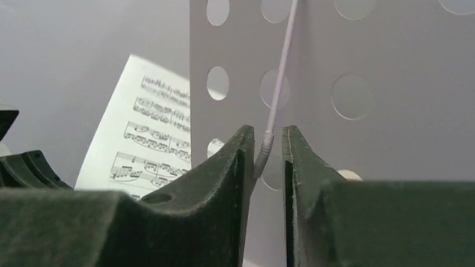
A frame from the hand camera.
Q1. Relative to where the hand is now, is the white page at (137, 159) left or right?
A1. left

Q2. How far past the fingertips, in the pointing direction, is the white page at (137, 159), in cm? Just the number.
A2. 9.5

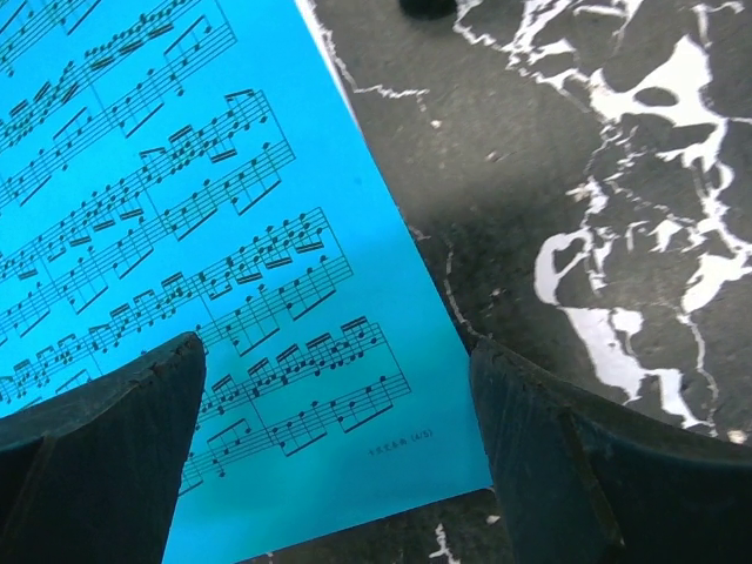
Q3. Relative to where the hand is now, is the blue page left or right?
A3. left

Q4. How far past the fingertips, in the pointing direction, is the blue page, in cm? Just the number.
A4. 5.3

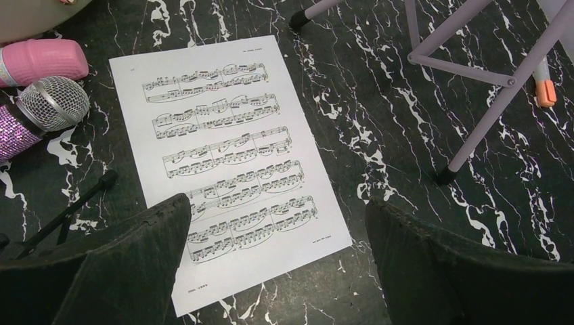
Q5. Relative to where the hand is now, is the purple microphone at (51, 108) left or right?
A5. left

Q6. How far past the fingertips, in the pointing direction, is the purple microphone at (51, 108), in cm? Just the number.
A6. 13.0

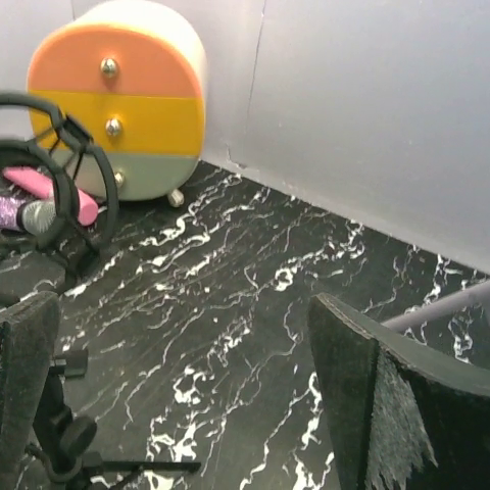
Q7. Relative to where the hand is now, is the black mic tripod left or right?
A7. left

